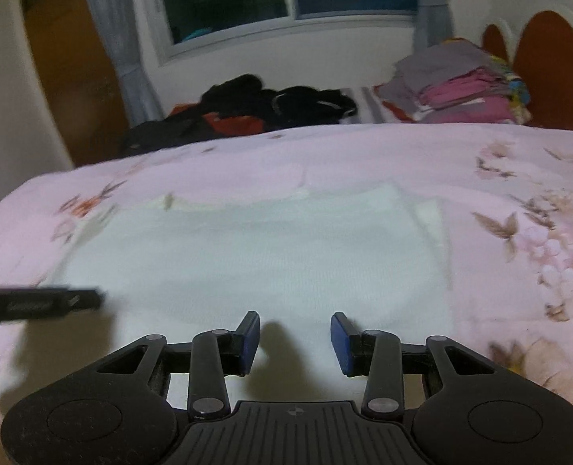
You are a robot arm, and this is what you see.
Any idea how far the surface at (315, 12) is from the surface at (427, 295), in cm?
183.9 cm
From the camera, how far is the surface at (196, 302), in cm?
20.9 cm
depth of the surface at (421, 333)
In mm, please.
158 mm
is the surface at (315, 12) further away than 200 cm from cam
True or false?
false
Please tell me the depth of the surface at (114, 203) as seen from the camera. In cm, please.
35.9 cm
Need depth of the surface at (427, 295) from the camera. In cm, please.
17.8 cm
